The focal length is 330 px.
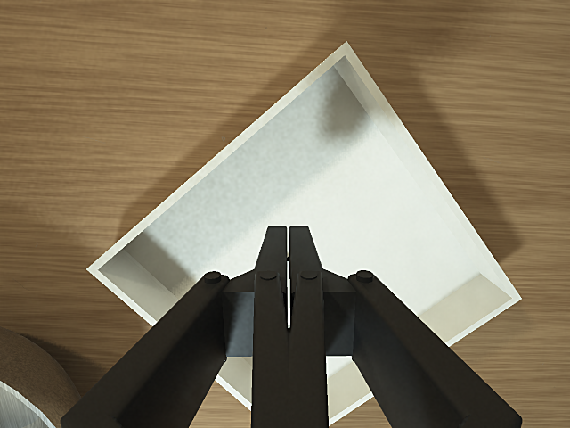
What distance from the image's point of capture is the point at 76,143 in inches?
7.58

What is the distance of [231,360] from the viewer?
226mm

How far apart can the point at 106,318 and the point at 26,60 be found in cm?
16.3

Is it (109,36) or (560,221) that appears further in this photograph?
(560,221)

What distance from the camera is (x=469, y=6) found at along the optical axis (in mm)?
182

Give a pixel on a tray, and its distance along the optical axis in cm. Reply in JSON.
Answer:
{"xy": [346, 206], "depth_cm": 20.9}

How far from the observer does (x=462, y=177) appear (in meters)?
0.211

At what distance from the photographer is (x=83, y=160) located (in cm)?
19.6

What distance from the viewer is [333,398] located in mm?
232

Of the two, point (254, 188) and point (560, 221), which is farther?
point (560, 221)

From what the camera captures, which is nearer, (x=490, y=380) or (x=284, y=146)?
(x=284, y=146)

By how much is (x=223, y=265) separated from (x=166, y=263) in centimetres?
3.6

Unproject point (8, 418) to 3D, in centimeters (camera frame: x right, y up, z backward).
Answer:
(-20.3, -15.0, -24.4)

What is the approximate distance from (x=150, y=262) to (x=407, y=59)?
19.7 centimetres

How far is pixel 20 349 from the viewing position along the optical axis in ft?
0.605

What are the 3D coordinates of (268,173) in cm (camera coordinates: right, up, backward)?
(-1.0, 2.4, -20.1)

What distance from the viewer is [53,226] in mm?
207

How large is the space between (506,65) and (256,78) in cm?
14.4
